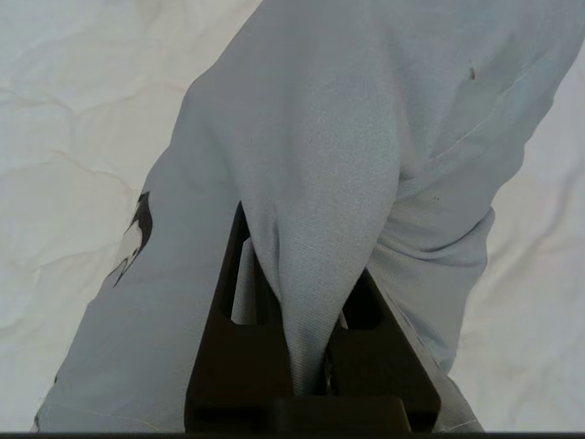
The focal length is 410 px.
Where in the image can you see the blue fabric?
[318,121]

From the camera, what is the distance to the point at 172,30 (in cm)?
73.7

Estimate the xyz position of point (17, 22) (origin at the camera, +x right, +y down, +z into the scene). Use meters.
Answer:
(-0.558, -0.401, 0.772)

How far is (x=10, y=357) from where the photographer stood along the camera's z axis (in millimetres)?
528

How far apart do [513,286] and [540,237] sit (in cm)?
7.9

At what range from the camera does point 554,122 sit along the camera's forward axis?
1.999 feet

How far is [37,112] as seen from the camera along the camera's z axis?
689 mm

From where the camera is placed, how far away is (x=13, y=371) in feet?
1.707

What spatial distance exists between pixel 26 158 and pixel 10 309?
26.0 centimetres

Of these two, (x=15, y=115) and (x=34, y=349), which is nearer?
(x=34, y=349)

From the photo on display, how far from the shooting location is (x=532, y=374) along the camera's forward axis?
0.488 metres

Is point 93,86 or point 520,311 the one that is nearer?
point 520,311

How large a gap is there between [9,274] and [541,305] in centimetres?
73.3

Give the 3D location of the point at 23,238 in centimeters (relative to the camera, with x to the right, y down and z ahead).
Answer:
(-42.2, 2.9, 59.6)

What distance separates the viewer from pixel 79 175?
2.078ft

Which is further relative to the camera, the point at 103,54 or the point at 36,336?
the point at 103,54

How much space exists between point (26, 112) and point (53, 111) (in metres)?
0.054

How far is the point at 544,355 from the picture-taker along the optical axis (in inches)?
19.46
